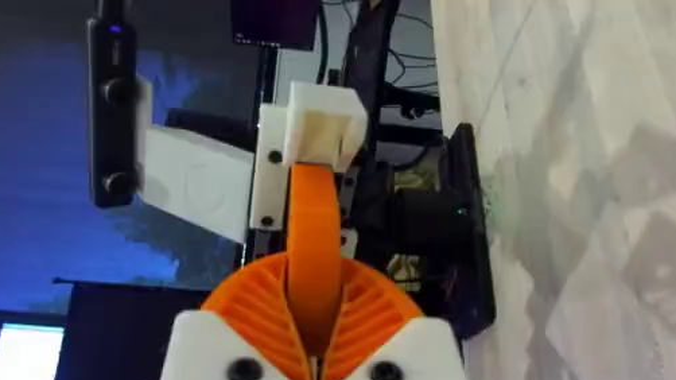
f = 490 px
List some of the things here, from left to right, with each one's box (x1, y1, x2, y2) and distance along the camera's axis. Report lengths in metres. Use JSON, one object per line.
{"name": "black electronic device", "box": [88, 0, 137, 208], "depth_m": 0.306}
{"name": "black electronic device", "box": [334, 0, 496, 340], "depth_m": 0.429}

